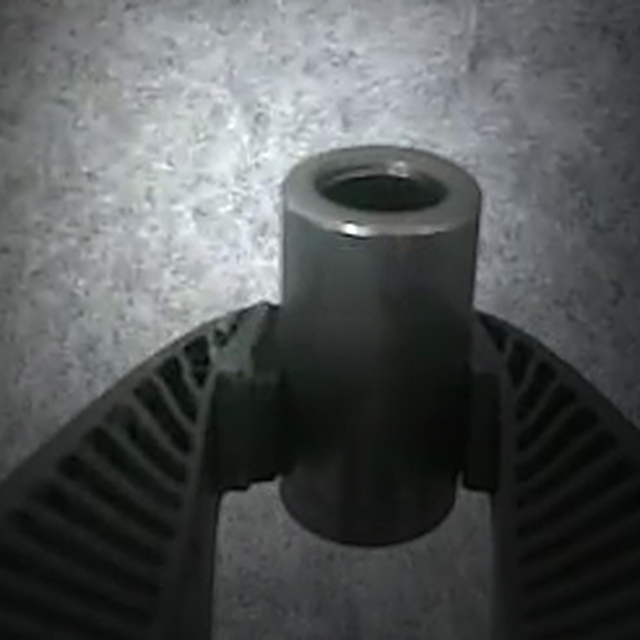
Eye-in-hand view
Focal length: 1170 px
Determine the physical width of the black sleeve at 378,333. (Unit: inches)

0.8 inches.

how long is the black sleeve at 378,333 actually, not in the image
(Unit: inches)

1.7 inches.

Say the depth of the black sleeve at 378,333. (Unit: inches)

4.6 inches.

